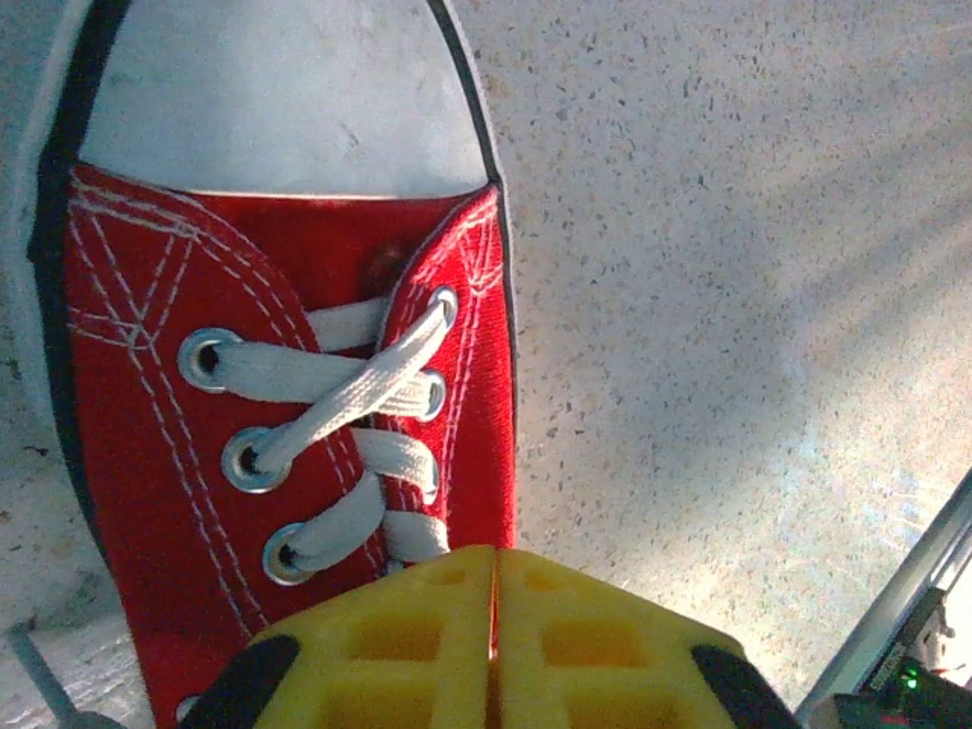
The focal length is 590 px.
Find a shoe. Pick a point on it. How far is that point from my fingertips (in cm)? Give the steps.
Where the fingertips would meet: at (493, 580), depth ≈ 9.3 cm
Shoe: at (258, 246), depth ≈ 8.5 cm
Ahead = object depth − fingertip depth = 8.5 − 9.3 = -0.8 cm
Right of the fingertips ≈ -3.4 cm
Down from the fingertips ≈ -5.1 cm
Total distance = √(ahead² + right² + down²) = √((-0.8)² + (-3.4)² + (-5.1)²) = 6.2 cm
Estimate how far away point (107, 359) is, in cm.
8.1
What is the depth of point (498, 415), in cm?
12.9
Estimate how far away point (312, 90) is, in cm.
8.4
